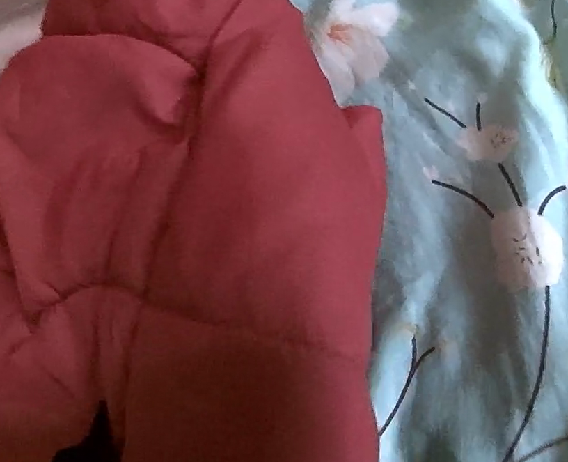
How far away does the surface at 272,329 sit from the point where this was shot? around 3.2 in
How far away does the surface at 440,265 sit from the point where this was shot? around 5.5 in
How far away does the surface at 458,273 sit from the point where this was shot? around 5.2 in
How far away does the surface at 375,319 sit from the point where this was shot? around 5.7 in
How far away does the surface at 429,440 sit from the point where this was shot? around 4.6 in
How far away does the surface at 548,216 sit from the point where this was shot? around 4.5 in
